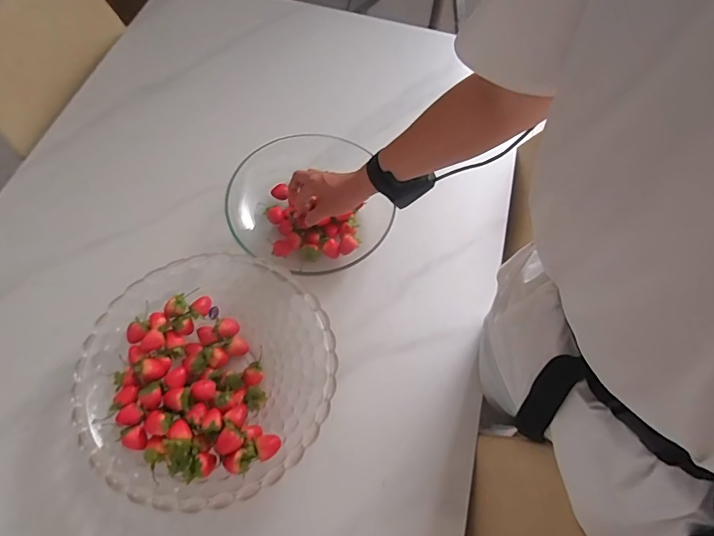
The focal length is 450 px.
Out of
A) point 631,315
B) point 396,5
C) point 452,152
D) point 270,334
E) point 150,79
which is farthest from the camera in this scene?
point 396,5

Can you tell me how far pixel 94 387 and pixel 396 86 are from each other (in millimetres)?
851

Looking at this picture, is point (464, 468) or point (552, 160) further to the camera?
point (464, 468)

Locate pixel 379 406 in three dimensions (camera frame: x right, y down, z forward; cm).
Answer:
(3.5, 21.0, 67.5)

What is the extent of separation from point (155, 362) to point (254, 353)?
0.142 metres

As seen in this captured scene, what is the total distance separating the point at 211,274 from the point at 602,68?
59.6 cm

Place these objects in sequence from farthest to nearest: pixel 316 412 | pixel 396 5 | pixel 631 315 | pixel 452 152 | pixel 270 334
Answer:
pixel 396 5, pixel 270 334, pixel 316 412, pixel 452 152, pixel 631 315

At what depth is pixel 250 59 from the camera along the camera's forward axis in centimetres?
103.7

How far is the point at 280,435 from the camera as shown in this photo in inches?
24.34

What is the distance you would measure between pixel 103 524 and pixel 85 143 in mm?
719

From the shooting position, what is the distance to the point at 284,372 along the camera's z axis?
0.671 metres

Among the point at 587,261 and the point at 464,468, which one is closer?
the point at 587,261

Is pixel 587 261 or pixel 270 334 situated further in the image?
pixel 270 334

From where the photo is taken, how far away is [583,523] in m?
0.466

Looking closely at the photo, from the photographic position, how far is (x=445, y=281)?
0.784 meters

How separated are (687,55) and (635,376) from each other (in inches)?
7.90

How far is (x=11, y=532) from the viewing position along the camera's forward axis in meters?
0.584

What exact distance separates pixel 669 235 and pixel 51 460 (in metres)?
0.773

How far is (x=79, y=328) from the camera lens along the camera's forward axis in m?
0.761

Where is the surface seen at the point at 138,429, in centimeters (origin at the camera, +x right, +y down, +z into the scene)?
(-28.7, 21.2, 58.5)

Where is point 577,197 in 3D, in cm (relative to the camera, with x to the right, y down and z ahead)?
(14.1, -4.5, 28.7)

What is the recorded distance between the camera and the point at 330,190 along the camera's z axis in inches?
26.22

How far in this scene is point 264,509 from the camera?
0.615m
